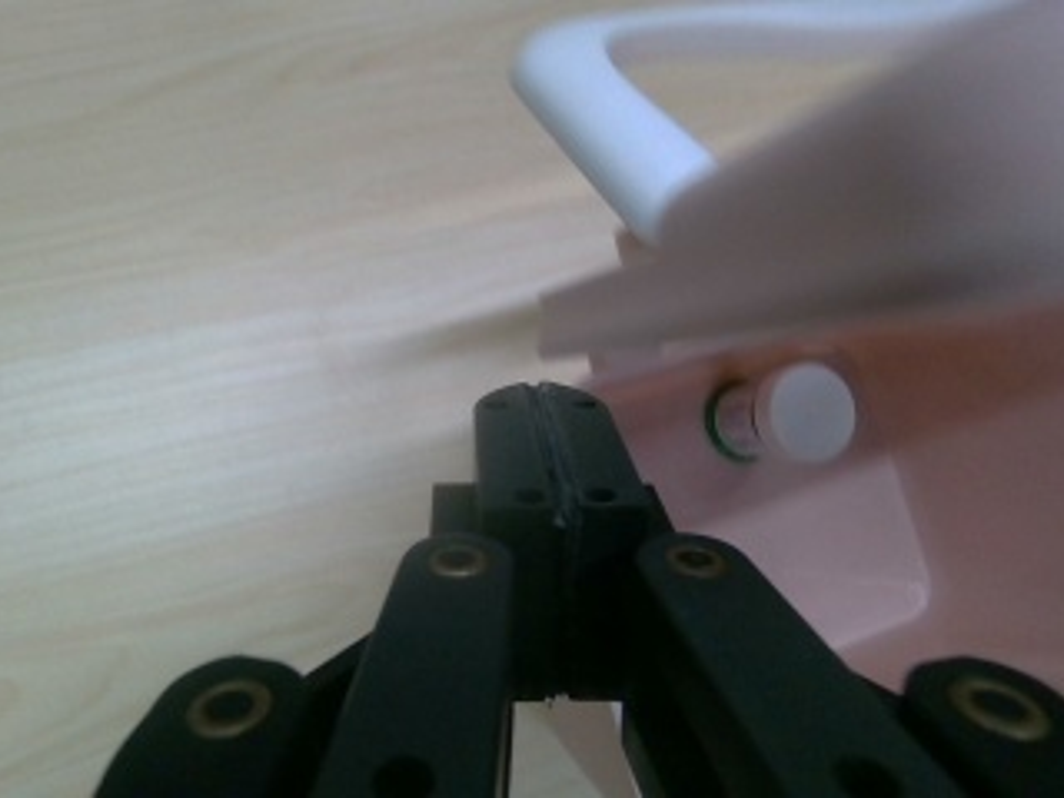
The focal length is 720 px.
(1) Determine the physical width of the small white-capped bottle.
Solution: Approximately 3.5 cm
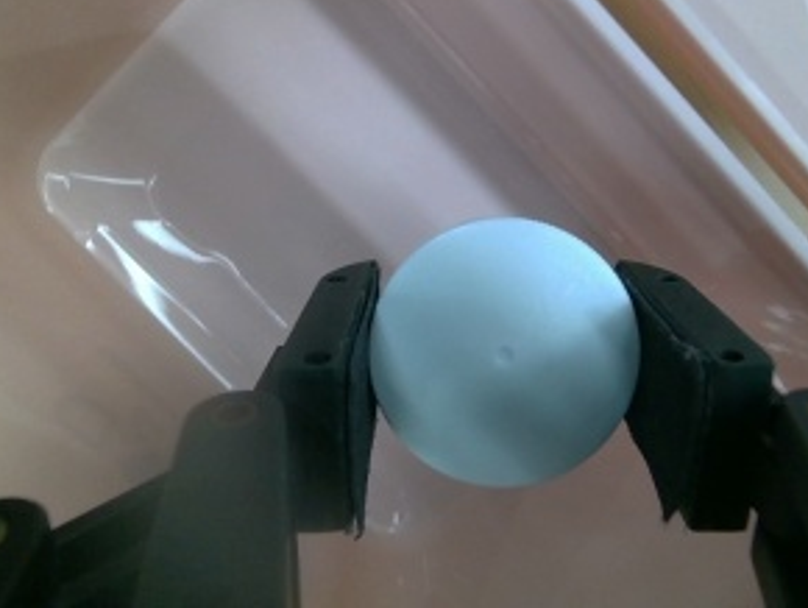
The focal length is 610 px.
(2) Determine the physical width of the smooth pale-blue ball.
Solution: Approximately 3.9 cm
